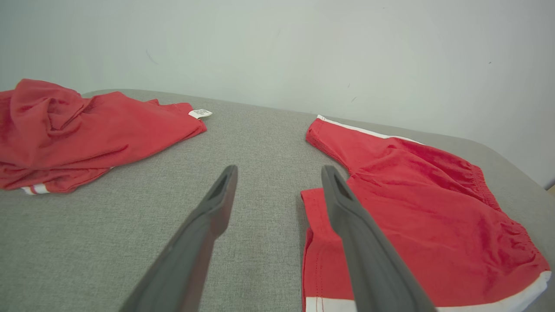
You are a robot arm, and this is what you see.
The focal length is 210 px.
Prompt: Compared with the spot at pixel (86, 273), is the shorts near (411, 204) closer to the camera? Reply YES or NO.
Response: NO

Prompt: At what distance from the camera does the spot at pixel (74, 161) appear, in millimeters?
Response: Its depth is about 210 mm.

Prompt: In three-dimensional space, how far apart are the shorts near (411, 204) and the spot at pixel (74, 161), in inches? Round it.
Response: It's about 16 in.

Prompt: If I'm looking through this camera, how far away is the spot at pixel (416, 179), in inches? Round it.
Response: Around 12 in.

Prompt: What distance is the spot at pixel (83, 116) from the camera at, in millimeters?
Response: I'd say 235 mm.

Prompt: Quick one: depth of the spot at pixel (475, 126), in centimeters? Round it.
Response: Approximately 72 cm.

